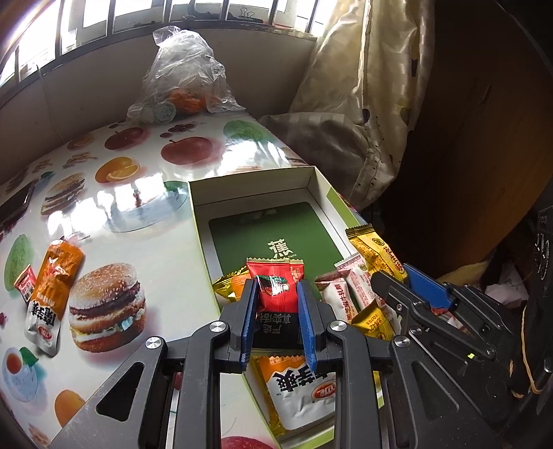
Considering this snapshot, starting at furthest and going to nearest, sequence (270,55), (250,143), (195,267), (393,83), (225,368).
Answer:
(270,55) → (393,83) → (250,143) → (195,267) → (225,368)

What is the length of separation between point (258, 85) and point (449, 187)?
740 mm

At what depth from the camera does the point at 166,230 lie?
19.8cm

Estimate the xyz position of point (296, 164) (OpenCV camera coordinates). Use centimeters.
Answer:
(3.2, -9.9, 30.2)

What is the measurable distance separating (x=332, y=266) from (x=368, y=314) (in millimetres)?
67

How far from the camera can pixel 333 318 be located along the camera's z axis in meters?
0.09

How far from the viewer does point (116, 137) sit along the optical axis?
294mm

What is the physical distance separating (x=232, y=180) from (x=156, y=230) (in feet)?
0.31

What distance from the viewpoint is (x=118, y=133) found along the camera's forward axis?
0.30 meters

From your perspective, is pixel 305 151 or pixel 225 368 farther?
pixel 305 151

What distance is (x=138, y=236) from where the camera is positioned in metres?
0.19

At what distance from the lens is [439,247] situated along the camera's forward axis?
66.8 cm

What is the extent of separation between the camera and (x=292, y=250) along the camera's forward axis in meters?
0.21

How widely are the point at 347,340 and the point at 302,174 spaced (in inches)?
8.21

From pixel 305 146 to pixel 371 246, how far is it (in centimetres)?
44.9

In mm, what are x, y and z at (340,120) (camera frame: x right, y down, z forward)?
(177, -300, 497)

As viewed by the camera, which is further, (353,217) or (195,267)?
(353,217)

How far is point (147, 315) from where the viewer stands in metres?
0.14

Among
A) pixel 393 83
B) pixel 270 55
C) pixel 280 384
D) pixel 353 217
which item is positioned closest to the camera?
pixel 280 384

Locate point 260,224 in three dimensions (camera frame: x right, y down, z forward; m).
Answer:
(-0.015, -0.008, 0.219)

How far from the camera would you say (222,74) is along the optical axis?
29.4 centimetres

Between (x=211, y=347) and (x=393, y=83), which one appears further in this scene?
(x=393, y=83)

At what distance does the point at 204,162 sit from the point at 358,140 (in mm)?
434
